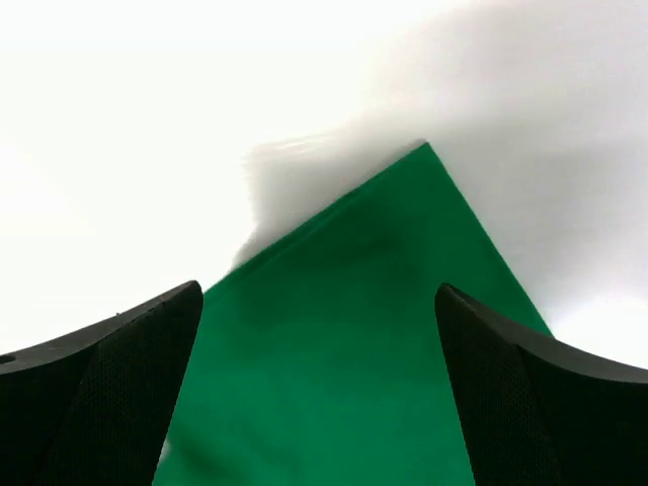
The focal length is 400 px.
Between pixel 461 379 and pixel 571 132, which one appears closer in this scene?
pixel 461 379

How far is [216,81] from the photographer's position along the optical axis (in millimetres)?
164

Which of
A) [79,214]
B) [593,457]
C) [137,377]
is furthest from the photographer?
[79,214]

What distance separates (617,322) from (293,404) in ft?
0.48

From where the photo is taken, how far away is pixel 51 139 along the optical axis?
172mm

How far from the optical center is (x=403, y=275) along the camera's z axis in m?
0.17

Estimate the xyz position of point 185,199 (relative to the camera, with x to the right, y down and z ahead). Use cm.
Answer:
(-6.4, -1.7, 17.3)

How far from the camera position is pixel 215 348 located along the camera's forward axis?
0.18 meters

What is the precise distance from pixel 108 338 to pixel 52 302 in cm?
12.6

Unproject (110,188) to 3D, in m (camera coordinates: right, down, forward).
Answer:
(-0.098, -0.023, 0.174)

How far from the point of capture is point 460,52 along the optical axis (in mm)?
155

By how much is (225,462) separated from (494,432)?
0.490 ft

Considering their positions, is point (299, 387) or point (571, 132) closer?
point (571, 132)

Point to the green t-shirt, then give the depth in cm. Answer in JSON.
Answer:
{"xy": [344, 354], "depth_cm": 17.9}

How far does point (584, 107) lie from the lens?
0.508 feet

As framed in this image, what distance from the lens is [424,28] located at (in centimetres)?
15.4

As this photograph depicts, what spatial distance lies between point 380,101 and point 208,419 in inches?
6.53

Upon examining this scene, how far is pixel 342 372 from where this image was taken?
18.1 centimetres
